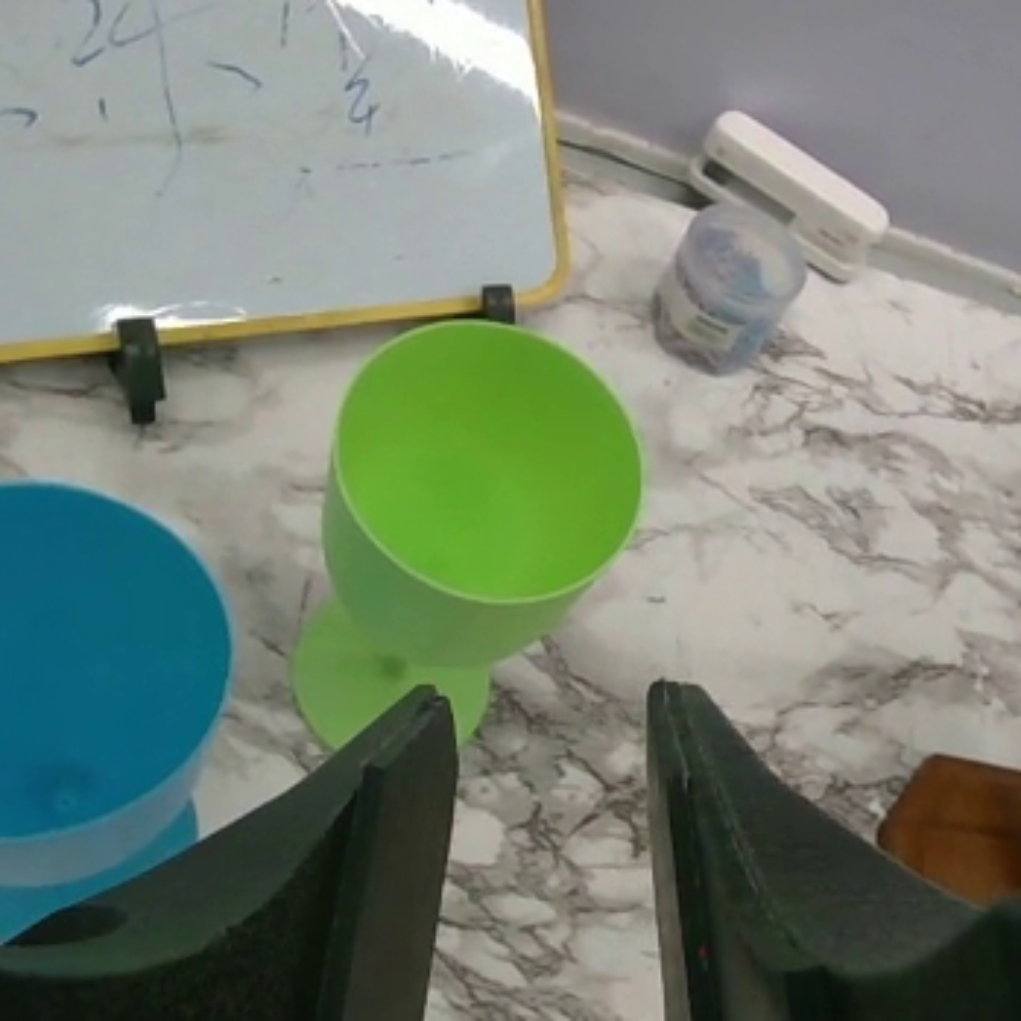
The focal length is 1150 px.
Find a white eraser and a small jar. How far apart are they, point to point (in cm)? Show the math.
White eraser: at (794, 185), depth ~ 58.1 cm
Small jar: at (726, 288), depth ~ 50.5 cm
Gap in the image plane ~ 8.2 cm
Depth gap = 58.1 - 50.5 = 7.6 cm
Distance = sqrt(gap in the image plane**2 + depth gap**2) = sqrt(8.2**2 + 7.6**2) = 11.2 cm
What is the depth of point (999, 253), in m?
0.659
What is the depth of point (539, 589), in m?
0.341
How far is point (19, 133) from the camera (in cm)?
40.3
